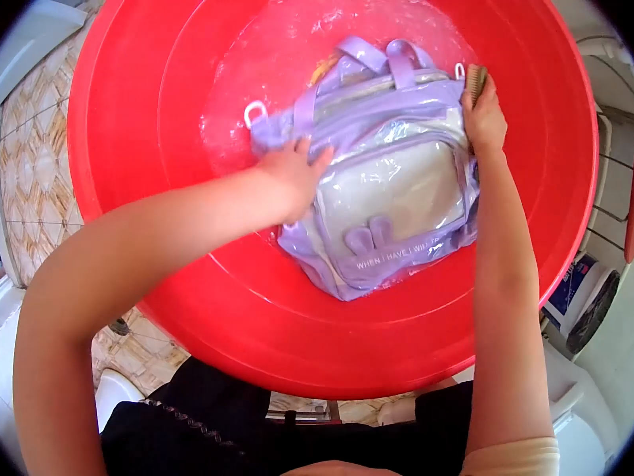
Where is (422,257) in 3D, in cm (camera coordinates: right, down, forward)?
(18.6, 3.3, 39.9)

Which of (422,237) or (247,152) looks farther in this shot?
(422,237)

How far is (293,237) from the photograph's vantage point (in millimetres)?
377

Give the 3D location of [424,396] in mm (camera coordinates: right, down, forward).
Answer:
(179, 258, 309)

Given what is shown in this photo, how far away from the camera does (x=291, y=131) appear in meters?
0.33

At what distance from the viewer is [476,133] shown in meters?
0.30

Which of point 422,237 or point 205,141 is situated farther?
point 422,237

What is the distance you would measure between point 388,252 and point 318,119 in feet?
0.79

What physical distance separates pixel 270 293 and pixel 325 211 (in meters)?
0.15

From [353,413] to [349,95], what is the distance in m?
0.89

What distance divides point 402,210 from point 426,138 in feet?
0.43

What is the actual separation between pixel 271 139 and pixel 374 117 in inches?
5.99

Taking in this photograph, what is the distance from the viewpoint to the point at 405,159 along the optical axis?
0.35 m

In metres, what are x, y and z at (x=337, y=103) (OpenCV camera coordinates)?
(0.030, -0.195, 0.316)

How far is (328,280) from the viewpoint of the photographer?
1.221 feet

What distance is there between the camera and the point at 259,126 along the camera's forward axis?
315 millimetres

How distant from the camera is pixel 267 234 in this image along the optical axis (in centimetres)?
38.3

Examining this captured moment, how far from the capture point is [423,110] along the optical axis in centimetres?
30.5

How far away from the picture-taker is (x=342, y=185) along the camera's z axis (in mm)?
354

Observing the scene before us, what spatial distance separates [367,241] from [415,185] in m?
0.12
